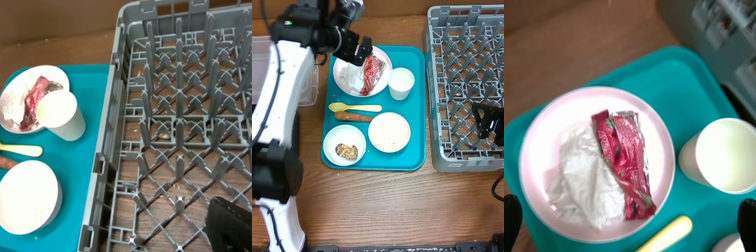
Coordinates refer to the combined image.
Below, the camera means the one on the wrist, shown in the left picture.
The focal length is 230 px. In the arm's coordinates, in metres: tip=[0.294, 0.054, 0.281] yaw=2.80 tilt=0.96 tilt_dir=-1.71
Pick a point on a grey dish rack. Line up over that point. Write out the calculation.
Grey dish rack: at (212, 105)
Going straight down, the gripper lands at: (150, 238)
Offset right in the picture ≈ 0.124 m
Offset up in the picture ≈ 0.195 m
Picture right, in the arm's axes = (cos(yaw), sin(yaw)) = (cos(2.80), sin(2.80)) = (-0.942, 0.335)
Picture up, in the arm's axes = (-sin(yaw), cos(yaw)) = (-0.335, -0.942)
Move = offset right × picture right + offset up × picture up = 0.124 × (-0.942, 0.335) + 0.195 × (-0.335, -0.942) = (-0.182, -0.142) m
New position = tip + move = (0.294, 0.054) + (-0.182, -0.142) = (0.112, -0.088) m
Distance to move = √((-0.182)² + (-0.142)²) = 0.231 m
Lined up before the move (within 0.02 m)? 0.231 ≥ 0.02, so no
